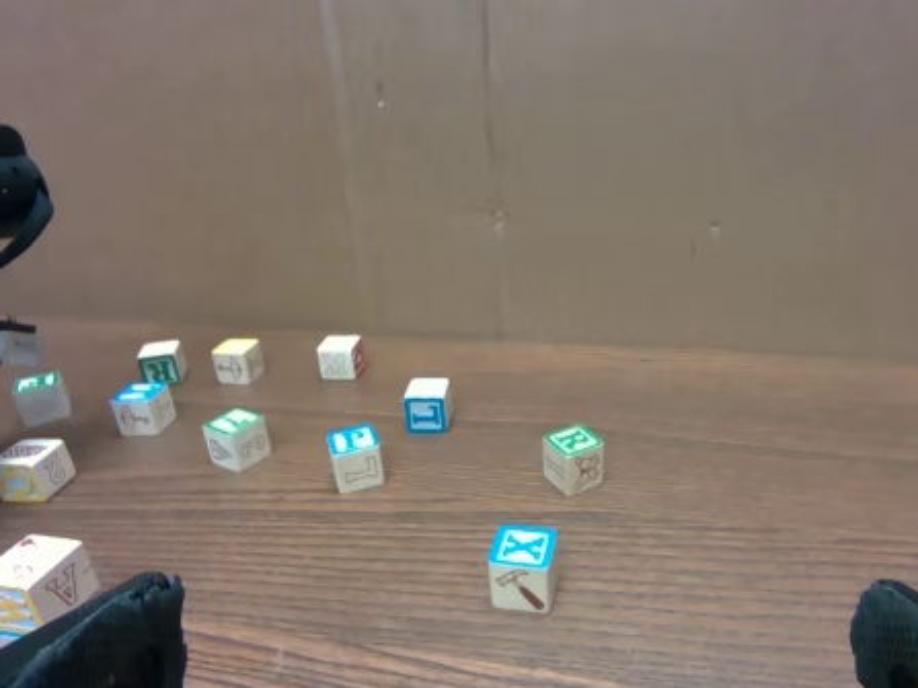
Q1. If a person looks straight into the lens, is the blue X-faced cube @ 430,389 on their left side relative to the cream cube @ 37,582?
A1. yes

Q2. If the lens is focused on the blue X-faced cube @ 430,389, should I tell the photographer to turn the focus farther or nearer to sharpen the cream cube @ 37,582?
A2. nearer

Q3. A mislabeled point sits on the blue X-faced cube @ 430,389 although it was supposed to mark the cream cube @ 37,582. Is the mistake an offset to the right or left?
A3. right

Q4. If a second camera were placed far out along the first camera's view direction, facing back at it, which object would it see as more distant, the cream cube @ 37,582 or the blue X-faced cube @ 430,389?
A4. the cream cube

